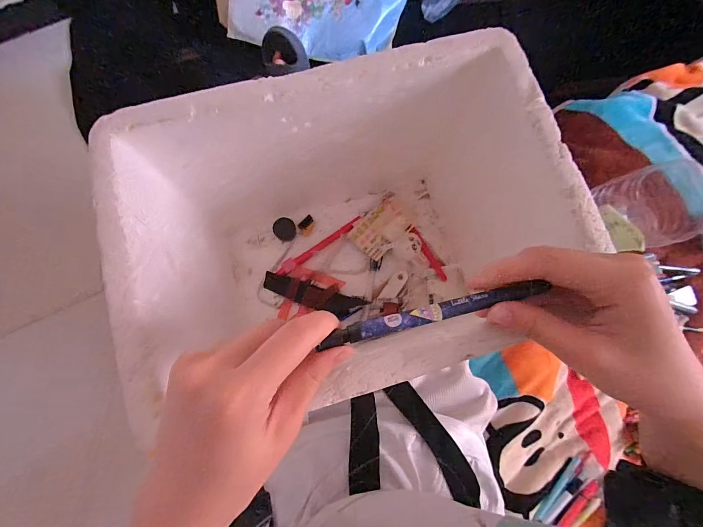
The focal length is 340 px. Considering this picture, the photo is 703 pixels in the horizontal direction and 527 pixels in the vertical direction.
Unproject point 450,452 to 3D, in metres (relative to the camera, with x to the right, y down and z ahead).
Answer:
(0.109, 0.208, 0.369)

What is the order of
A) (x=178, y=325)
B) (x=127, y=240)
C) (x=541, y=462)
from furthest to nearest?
(x=541, y=462) → (x=178, y=325) → (x=127, y=240)

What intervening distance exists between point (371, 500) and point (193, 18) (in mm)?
1276

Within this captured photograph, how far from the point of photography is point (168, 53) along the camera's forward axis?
104.7 centimetres

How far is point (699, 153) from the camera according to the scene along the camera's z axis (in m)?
0.593

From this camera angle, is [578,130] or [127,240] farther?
[578,130]

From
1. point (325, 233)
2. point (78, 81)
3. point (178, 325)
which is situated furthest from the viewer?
point (78, 81)

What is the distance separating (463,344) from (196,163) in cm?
27.7

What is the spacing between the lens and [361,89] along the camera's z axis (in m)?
0.271

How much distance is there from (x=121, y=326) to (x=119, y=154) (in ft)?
0.407

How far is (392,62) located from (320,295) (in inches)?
11.08

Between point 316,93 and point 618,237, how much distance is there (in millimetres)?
461

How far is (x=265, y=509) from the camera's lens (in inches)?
9.29

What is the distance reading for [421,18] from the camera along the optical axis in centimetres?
102.2

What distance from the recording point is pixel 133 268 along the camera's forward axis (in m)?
0.222

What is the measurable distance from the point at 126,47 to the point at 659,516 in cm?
142.5

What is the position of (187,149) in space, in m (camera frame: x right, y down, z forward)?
(-0.143, -0.100, 0.294)

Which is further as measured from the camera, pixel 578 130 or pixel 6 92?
pixel 6 92

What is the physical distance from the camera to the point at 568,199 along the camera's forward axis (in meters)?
0.245

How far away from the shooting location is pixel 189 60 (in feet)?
3.505

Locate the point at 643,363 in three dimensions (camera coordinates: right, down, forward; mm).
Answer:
(149, 51, 171)

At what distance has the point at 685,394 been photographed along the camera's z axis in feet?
0.574

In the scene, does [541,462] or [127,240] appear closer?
[127,240]
